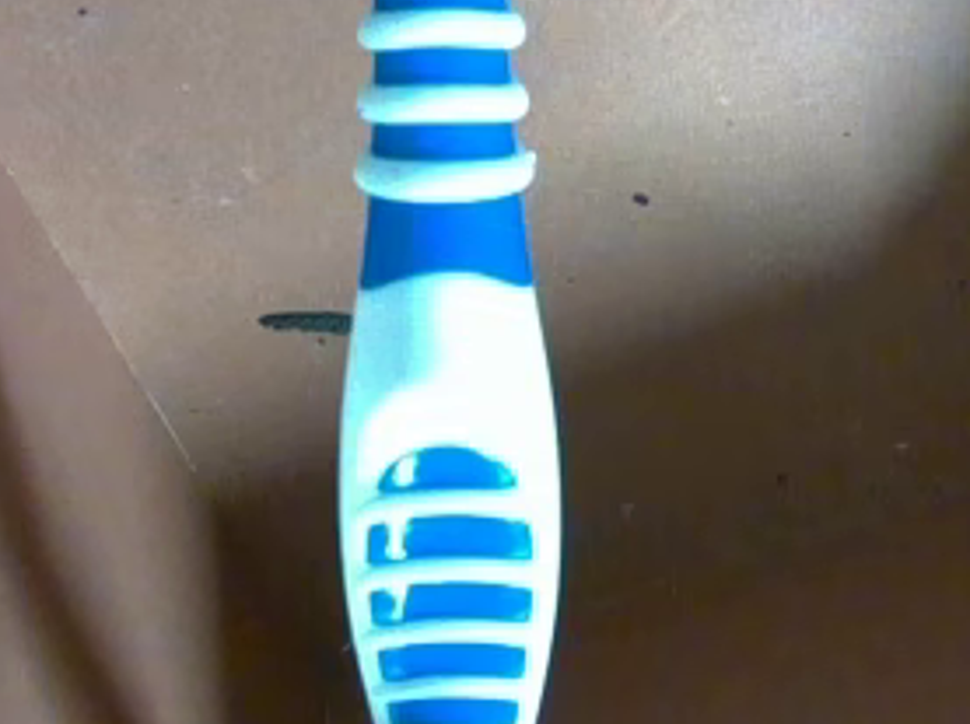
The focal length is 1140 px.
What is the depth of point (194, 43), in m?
0.147
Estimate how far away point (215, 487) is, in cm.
18.5
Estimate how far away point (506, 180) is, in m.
0.073
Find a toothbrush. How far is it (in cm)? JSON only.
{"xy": [449, 477], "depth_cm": 7.7}
